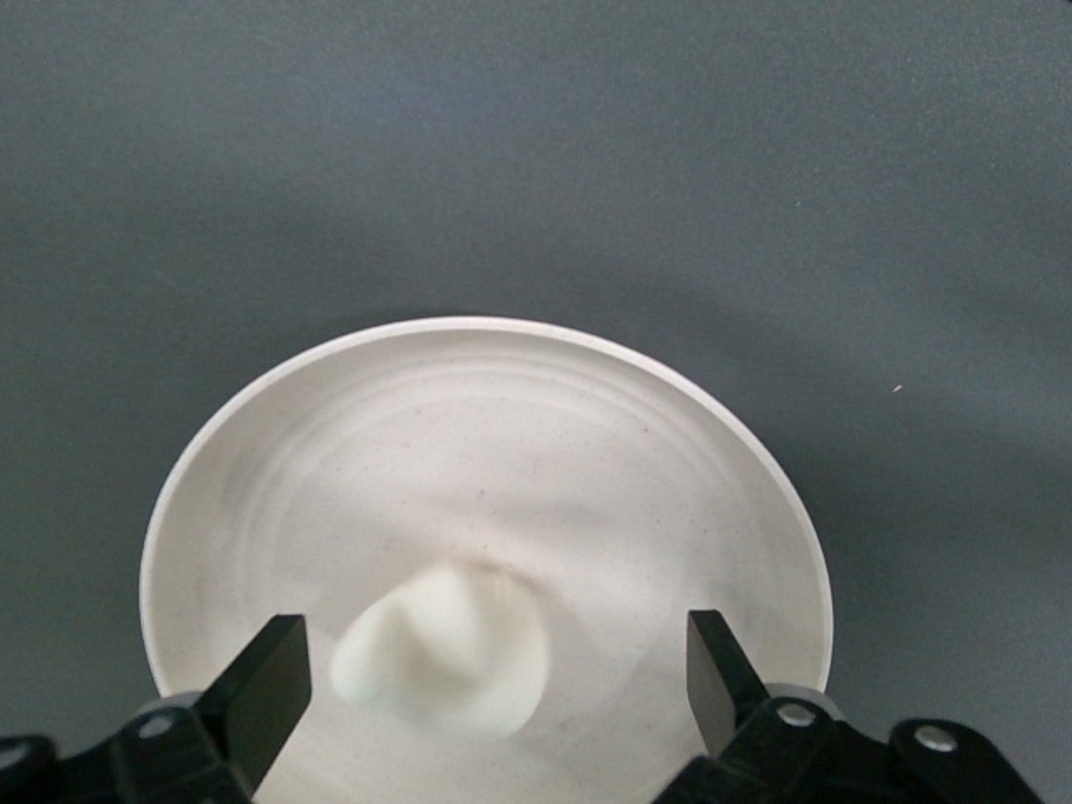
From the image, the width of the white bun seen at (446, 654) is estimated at 0.07 m.
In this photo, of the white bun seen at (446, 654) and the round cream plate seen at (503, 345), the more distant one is the white bun.
